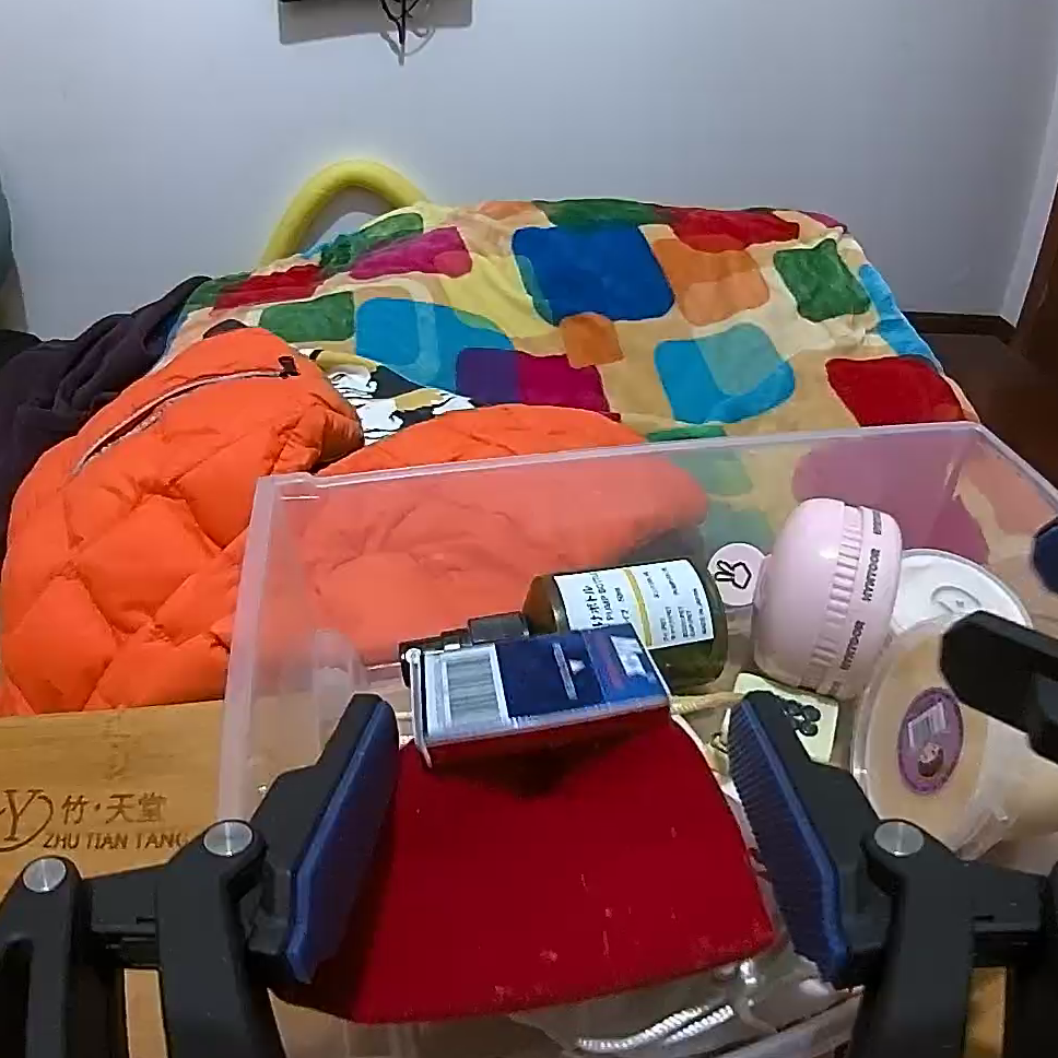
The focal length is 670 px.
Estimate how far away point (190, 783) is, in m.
0.176
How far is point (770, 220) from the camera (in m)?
0.706
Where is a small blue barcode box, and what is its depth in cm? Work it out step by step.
Pixel: (551, 690)
Opposite edges: (416, 708), (660, 678)
Size in the image = √((660 − 416)² + (708 − 678)²) = 246 px
Real size ≈ 4.5 cm
Depth = focal length × real size / size in the image = 670 × 4.5 / 246 = 12.3 cm
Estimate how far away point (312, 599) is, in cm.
18.5
